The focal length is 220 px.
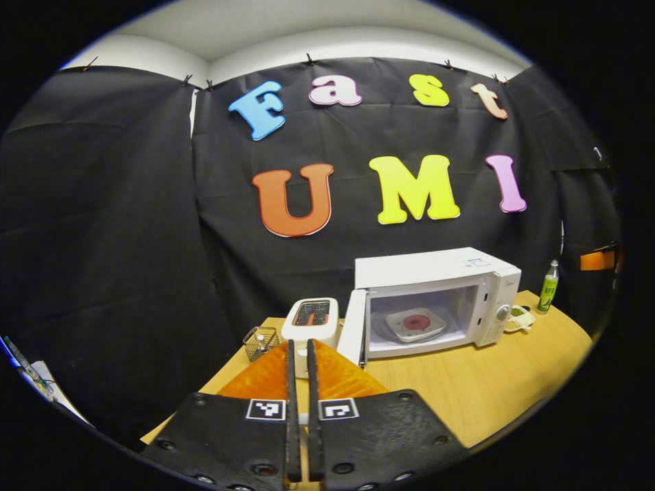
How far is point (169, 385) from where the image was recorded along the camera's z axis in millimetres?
506

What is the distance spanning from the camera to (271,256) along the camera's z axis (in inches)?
30.63

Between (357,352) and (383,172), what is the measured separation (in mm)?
708

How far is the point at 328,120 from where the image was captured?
2.395 ft

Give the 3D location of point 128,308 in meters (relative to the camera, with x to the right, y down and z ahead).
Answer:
(-0.644, 0.236, 0.459)

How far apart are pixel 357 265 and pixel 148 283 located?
0.683 meters

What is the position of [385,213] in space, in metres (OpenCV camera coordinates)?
(0.211, -0.132, 0.758)

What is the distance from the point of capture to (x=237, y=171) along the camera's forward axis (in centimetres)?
75.9

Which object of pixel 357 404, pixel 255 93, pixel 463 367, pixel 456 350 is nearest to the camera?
pixel 357 404

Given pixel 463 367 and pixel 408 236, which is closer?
pixel 463 367

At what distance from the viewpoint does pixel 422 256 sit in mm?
587

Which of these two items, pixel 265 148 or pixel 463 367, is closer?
pixel 463 367

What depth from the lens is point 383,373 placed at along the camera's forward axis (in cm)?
42.0

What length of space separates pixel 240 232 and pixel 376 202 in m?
0.517

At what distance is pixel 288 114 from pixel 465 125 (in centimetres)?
77.1

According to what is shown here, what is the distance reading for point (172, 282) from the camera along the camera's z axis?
2.034 feet

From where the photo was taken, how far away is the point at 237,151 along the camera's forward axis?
0.752m

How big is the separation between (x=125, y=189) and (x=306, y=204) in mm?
662

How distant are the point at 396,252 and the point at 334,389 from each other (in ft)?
2.411

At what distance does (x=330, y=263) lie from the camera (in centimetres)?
77.4

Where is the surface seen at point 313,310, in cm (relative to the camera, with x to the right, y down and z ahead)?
(-3.1, 17.7, 49.9)

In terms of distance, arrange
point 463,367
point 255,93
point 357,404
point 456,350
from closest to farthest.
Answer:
1. point 357,404
2. point 463,367
3. point 456,350
4. point 255,93

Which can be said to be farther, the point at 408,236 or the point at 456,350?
the point at 408,236
